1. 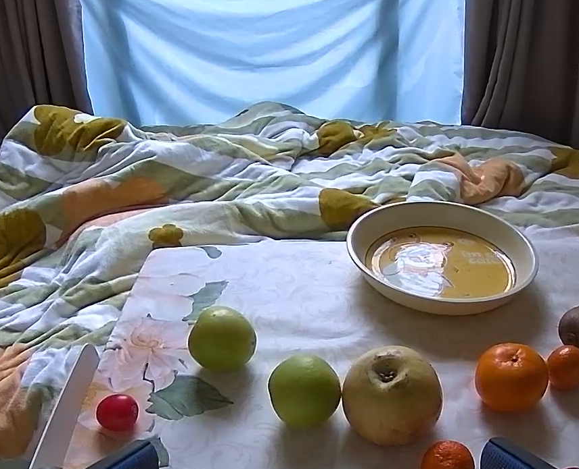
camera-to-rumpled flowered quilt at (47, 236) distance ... 1002 mm.
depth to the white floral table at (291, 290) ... 497 mm.
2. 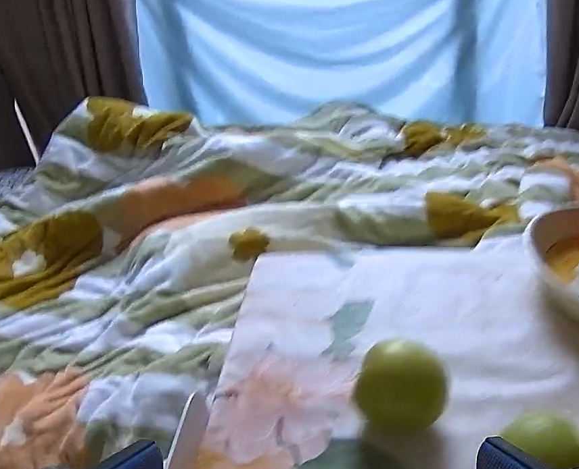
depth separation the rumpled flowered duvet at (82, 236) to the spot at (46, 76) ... 499 mm.
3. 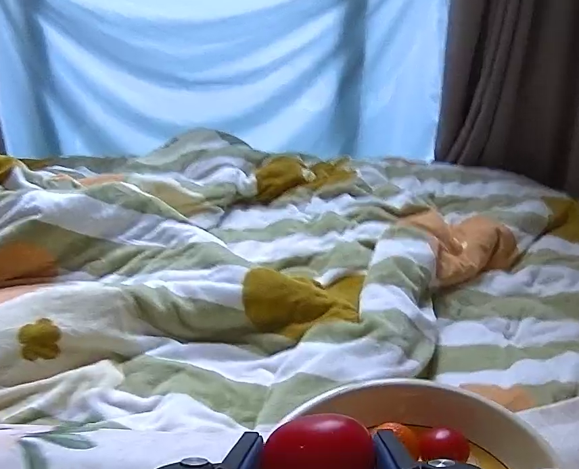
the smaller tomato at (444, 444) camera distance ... 274 mm.
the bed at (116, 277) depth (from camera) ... 750 mm.
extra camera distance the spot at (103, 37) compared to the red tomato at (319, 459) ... 1174 mm.
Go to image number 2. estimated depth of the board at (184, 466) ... 237 mm.
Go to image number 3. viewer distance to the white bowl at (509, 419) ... 284 mm.
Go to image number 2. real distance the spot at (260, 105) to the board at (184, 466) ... 1483 mm.
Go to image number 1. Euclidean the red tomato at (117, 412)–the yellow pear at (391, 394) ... 203 mm.
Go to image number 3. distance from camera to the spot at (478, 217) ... 929 mm.
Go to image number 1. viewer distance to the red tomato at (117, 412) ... 347 mm.
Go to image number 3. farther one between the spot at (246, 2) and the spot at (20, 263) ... The spot at (246, 2).
